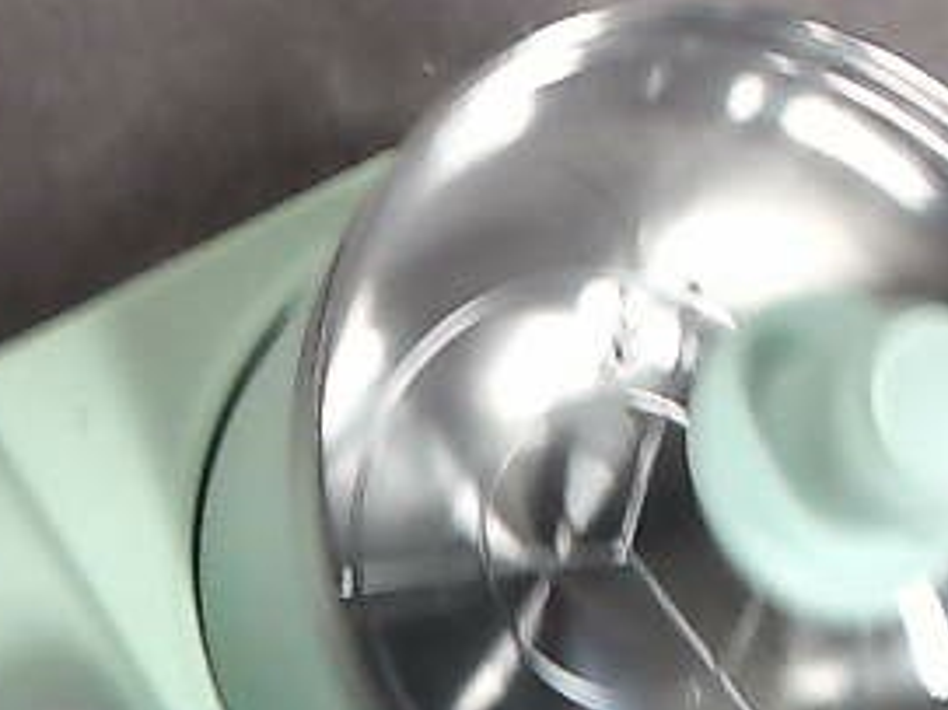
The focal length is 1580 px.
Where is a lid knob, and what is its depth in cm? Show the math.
Position in the image: (858, 424)
Edges: (860, 295), (860, 620)
Span in the image = 620 - 295 = 325 px
Actual span ≈ 4.7 cm
Depth = focal length · actual span / span in the image = 1580 · 4.7 / 325 = 22.8 cm
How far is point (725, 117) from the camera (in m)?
0.267
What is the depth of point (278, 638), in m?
0.259
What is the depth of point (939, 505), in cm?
21.6
